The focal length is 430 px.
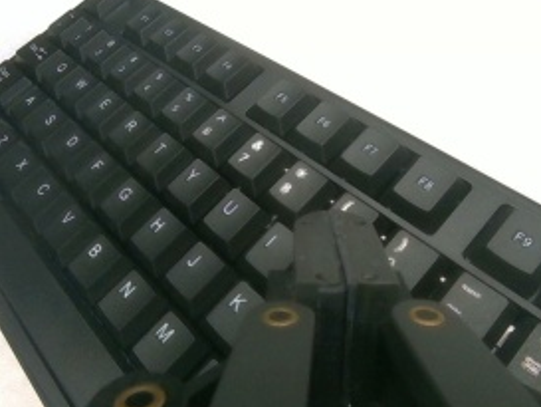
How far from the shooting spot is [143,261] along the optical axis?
0.131 m

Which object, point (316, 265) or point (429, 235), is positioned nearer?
point (316, 265)

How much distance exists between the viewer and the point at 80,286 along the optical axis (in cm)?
13.2

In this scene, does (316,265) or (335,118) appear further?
(335,118)

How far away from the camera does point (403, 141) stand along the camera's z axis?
0.418 feet

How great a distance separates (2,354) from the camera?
14.7 centimetres

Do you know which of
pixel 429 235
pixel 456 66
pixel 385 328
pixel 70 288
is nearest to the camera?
pixel 385 328

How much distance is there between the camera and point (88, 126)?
0.170m

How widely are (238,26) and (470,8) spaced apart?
10.4cm

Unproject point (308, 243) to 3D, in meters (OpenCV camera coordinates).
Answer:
(0.007, 0.008, 0.084)

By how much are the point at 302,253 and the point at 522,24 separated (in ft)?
0.500

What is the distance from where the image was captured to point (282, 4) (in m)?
0.211

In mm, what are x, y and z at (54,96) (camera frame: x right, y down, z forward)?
(-90, -45, 185)

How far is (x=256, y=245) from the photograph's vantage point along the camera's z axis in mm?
120

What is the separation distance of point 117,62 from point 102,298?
0.104 m

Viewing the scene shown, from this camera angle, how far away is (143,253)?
0.424 ft

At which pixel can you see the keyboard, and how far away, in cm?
[169, 177], 14.5 cm

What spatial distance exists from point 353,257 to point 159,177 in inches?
3.35
